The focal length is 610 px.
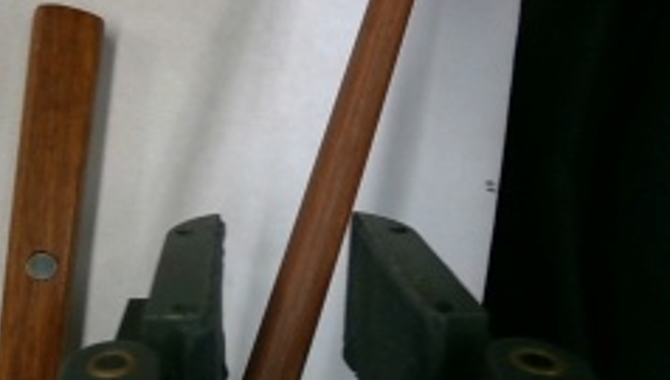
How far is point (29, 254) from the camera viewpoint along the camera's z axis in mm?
121

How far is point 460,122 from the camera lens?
0.16 metres

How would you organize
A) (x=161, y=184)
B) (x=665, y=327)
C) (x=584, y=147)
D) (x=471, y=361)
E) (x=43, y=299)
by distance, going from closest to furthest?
(x=471, y=361) < (x=43, y=299) < (x=161, y=184) < (x=665, y=327) < (x=584, y=147)

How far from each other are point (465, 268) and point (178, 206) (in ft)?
0.23

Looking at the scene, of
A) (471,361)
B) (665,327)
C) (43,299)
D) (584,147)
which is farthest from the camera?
(584,147)

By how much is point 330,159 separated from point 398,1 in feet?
0.08

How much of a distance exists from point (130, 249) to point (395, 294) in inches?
3.06

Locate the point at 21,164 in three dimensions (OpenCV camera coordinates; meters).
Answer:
(-0.069, -0.006, 0.126)

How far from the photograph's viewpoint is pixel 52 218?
12.5 cm

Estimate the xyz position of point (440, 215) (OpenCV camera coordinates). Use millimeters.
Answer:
(25, 6, 153)

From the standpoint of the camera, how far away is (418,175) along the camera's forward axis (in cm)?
15.5

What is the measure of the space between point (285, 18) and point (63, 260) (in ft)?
0.27

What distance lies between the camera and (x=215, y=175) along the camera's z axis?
0.475 ft

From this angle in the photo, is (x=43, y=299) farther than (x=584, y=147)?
No

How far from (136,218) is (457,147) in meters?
0.08

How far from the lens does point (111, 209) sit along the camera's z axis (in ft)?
0.45

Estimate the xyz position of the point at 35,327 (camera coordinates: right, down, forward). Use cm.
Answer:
(-6.2, 2.9, 11.8)

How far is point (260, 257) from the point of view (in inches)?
5.60

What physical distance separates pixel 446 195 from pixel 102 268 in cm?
8.4

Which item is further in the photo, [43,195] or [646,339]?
[646,339]

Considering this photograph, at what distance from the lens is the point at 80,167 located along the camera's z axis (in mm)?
131

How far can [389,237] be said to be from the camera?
0.308 ft

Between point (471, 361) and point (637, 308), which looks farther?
point (637, 308)
